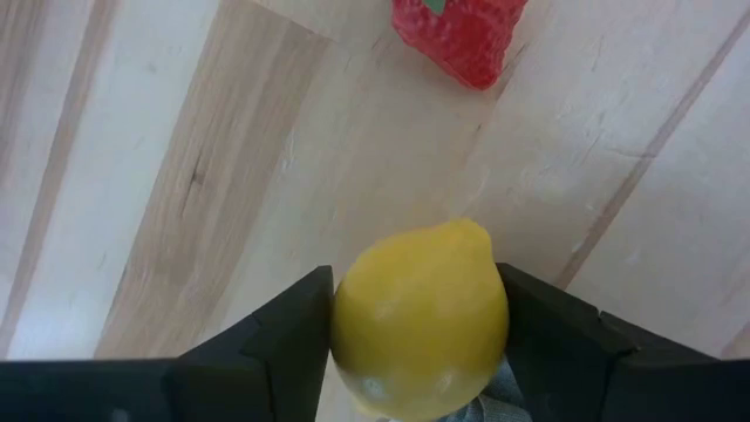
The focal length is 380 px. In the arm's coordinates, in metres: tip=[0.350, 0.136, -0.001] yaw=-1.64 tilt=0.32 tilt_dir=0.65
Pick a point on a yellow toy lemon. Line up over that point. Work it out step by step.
Yellow toy lemon: pixel (420, 317)
Spot straight below the gripper: (413, 276)
Gap right in the image ≈ 0.004 m
Gap up in the image ≈ -0.001 m
Image right, in the arm's axes = (cos(yaw), sin(yaw)) = (cos(-1.64), sin(-1.64)) = (-0.069, -0.998)
Image up, in the arm's axes = (-sin(yaw), cos(yaw)) = (0.998, -0.069)
Move = gap right × image right + gap up × image up = 0.004 × (-0.069, -0.998) + (-0.001) × (0.998, -0.069) = (-0.001, -0.004) m
New position = tip + move = (0.350, 0.136) + (-0.001, -0.004) = (0.349, 0.132) m
Distance to move = √((-0.001)² + (-0.004)²) = 0.004 m
Lined up to begin with (within 0.02 m)? 0.004 < 0.02, so yes
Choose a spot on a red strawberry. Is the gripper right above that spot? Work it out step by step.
Red strawberry: pixel (459, 35)
Spot straight below the gripper: (413, 276)
Gap right in the image ≈ 0.011 m
Gap up in the image ≈ 0.062 m
Image right, in the arm's axes = (cos(yaw), sin(yaw)) = (cos(-1.64), sin(-1.64)) = (-0.069, -0.998)
Image up, in the arm's axes = (-sin(yaw), cos(yaw)) = (0.998, -0.069)
Move = gap right × image right + gap up × image up = 0.011 × (-0.069, -0.998) + 0.062 × (0.998, -0.069) = (0.061, -0.015) m
New position = tip + move = (0.350, 0.136) + (0.061, -0.015) = (0.411, 0.121) m
Distance to move = √(0.061² + (-0.015)²) = 0.063 m
Lined up (within 0.02 m)? 0.063 ≥ 0.02, so no
